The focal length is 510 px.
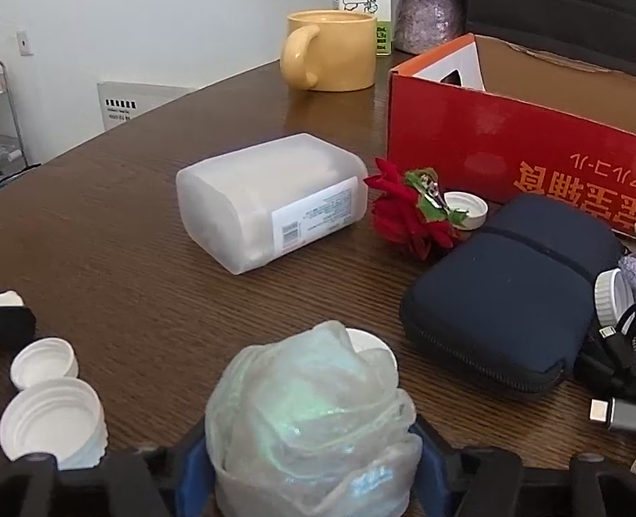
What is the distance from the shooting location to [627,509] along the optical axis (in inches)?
2.67

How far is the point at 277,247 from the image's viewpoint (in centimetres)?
24.5

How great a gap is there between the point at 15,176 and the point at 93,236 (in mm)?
1520

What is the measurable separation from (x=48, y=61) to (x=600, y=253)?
1.558 m

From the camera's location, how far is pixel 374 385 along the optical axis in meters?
0.115

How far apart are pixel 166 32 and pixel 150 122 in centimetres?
72.7

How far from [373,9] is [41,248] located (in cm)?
54.4

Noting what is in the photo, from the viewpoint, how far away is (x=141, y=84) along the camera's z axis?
1150 millimetres

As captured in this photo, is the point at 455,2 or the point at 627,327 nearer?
the point at 627,327

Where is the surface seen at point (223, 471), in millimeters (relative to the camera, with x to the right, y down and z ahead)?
(-21, 46, 103)

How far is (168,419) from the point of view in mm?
176

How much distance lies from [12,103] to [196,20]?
0.972m

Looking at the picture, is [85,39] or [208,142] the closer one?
[208,142]

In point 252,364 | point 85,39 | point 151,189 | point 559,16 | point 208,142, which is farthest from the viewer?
point 85,39

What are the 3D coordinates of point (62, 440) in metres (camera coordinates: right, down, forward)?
(-0.089, 0.061, 0.152)

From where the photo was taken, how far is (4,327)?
0.632 feet

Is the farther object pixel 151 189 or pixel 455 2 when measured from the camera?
pixel 455 2

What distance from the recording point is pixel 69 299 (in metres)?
0.236

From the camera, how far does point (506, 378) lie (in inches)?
6.60

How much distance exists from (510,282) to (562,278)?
26mm

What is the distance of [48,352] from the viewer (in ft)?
0.628

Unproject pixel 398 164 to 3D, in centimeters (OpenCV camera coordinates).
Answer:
(5.3, -6.3, 32.9)

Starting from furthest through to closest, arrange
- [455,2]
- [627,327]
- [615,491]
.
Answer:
1. [455,2]
2. [627,327]
3. [615,491]
